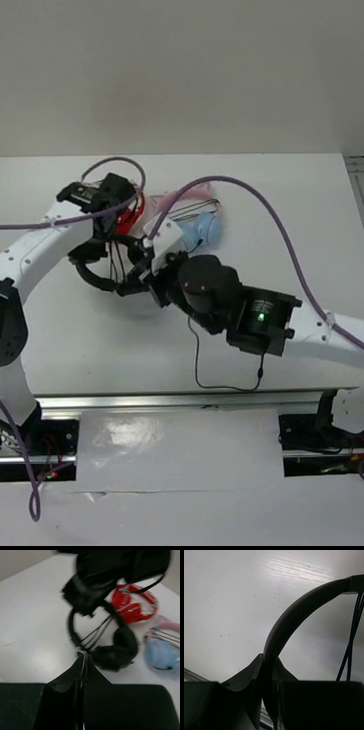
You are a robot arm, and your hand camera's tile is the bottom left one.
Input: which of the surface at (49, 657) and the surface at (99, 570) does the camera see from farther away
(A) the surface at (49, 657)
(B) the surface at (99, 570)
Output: (A)
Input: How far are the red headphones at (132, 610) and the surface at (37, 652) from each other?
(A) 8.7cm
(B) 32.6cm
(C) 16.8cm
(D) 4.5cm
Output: (B)
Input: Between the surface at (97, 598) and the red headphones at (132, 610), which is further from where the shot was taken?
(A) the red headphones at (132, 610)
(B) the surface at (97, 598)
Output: (A)
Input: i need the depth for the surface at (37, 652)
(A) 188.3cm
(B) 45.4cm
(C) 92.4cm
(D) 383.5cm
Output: (B)
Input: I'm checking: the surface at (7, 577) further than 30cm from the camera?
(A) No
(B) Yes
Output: (B)
